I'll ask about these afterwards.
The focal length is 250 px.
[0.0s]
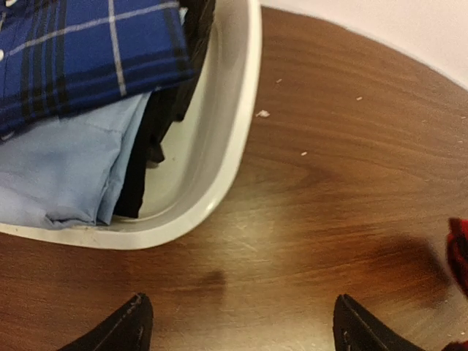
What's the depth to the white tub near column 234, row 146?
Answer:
13.2 centimetres
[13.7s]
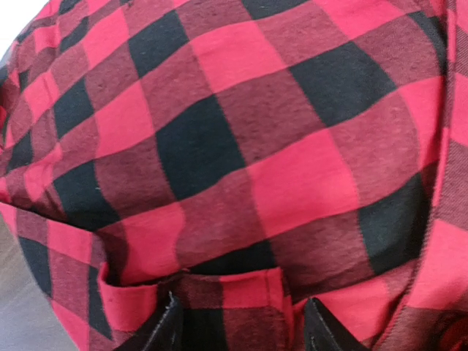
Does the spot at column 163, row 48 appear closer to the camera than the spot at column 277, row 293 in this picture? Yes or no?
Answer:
no
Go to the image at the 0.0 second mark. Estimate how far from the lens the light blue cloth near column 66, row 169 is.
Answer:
12.5 centimetres
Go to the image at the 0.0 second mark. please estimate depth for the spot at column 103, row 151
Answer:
13.4 centimetres
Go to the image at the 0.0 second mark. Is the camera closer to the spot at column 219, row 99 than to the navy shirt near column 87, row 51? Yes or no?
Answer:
no
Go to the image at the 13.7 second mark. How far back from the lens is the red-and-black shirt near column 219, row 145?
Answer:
11.3 centimetres
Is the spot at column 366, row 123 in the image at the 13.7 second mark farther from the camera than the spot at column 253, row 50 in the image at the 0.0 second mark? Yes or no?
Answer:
no
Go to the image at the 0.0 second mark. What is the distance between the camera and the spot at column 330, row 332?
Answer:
20.4 centimetres
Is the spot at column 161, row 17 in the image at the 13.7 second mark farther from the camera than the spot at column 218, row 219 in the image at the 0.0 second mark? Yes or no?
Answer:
no
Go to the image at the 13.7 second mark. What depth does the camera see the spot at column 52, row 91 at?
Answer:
15.6 centimetres
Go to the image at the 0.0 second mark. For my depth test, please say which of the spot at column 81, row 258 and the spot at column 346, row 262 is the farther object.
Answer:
the spot at column 346, row 262
